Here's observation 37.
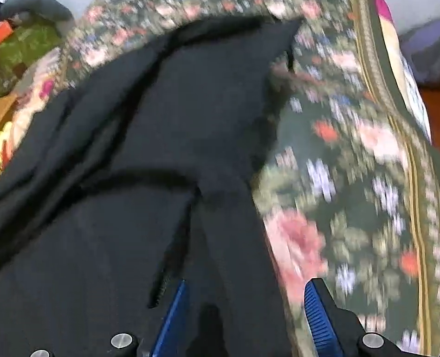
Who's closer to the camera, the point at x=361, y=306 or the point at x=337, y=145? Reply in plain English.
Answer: the point at x=361, y=306
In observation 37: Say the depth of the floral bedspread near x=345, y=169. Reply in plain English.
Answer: Maybe 20.6 cm.
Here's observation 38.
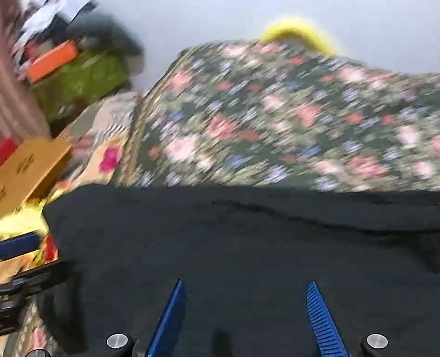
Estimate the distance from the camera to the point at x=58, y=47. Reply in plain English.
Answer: Somewhere near 120.4 cm.
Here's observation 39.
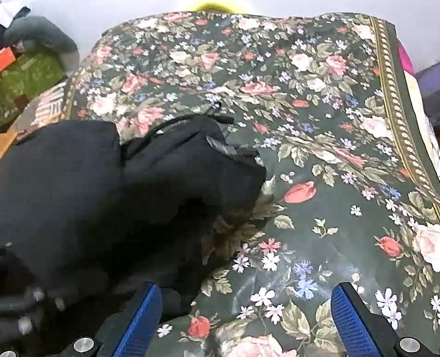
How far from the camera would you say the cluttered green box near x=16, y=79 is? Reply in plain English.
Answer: 122.7 cm from the camera.
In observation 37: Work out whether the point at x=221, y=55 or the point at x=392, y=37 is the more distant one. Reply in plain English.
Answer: The point at x=392, y=37 is the more distant one.
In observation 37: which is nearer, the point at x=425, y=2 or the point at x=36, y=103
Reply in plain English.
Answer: The point at x=36, y=103 sits closer.
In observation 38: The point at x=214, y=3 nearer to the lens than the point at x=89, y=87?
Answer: yep
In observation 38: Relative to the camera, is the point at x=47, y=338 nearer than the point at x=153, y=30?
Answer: yep
